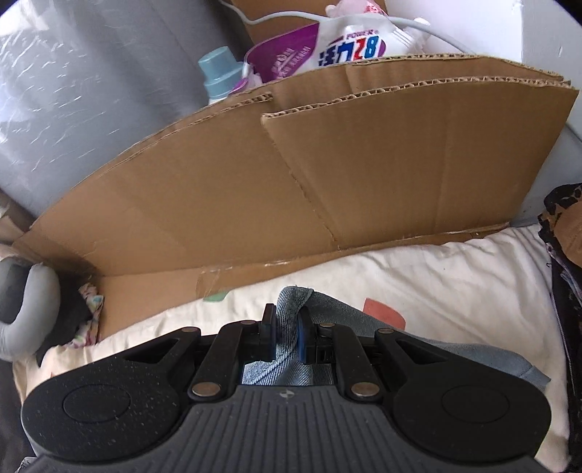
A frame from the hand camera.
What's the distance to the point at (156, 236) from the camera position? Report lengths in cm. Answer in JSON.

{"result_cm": 32.5}

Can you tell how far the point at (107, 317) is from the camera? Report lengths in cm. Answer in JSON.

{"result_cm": 43.5}

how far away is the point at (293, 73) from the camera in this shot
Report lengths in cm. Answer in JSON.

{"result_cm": 20.3}

